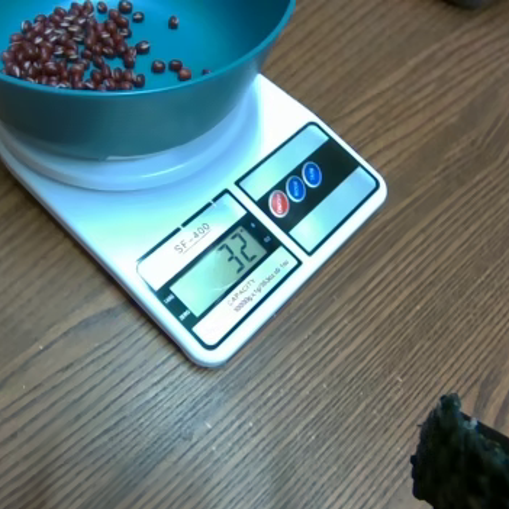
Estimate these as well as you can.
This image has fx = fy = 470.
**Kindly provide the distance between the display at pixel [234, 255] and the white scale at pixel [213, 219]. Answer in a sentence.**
A straight line from the display at pixel [234, 255] to the white scale at pixel [213, 219] would be 22 millimetres long.

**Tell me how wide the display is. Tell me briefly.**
In reality, the display is 19 millimetres wide.

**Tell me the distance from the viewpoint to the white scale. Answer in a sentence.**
The white scale appears at a camera distance of 240 millimetres.

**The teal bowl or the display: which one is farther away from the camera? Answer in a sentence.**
Of the two, the teal bowl and the display, the farther is the display.

